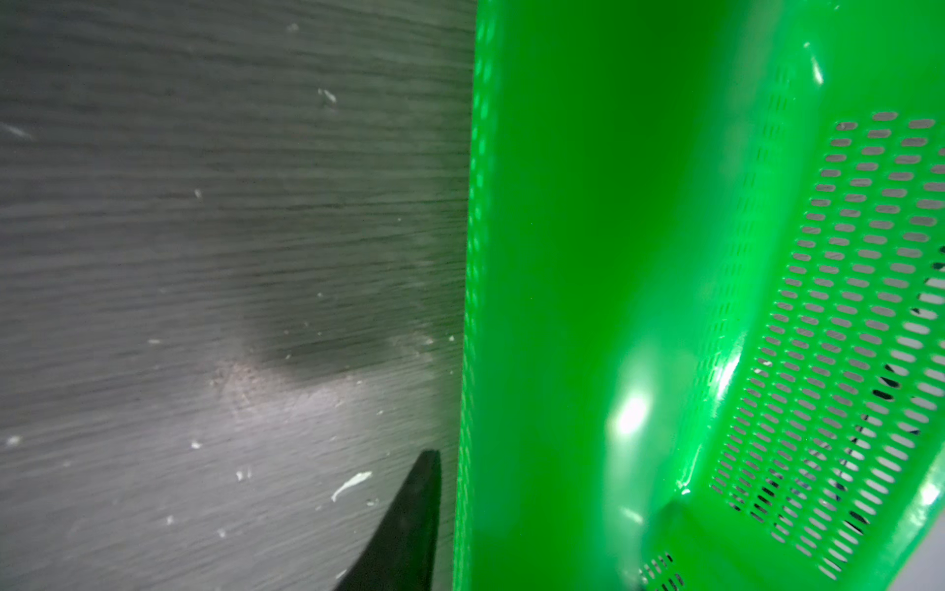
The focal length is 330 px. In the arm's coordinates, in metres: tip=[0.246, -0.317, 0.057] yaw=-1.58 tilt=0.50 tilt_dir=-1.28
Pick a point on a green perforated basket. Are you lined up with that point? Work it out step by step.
Green perforated basket: pixel (756, 276)
Where the gripper would land: (429, 387)
Offset right in the image ≈ 0.172 m
Offset up in the image ≈ 0.027 m
Image right, in the arm's axes = (cos(yaw), sin(yaw)) = (cos(-1.58), sin(-1.58)) = (-0.009, -1.000)
Image up, in the arm's axes = (-sin(yaw), cos(yaw)) = (1.000, -0.009)
Move = offset right * image right + offset up * image up = 0.172 * (-0.009, -1.000) + 0.027 * (1.000, -0.009) = (0.025, -0.172) m
New position = tip + move = (0.246, -0.317) + (0.025, -0.172) = (0.271, -0.489) m
Length of the move = sqrt(0.025^2 + (-0.172)^2) = 0.174 m
Lined up (within 0.02 m)? 0.174 >= 0.02, so no
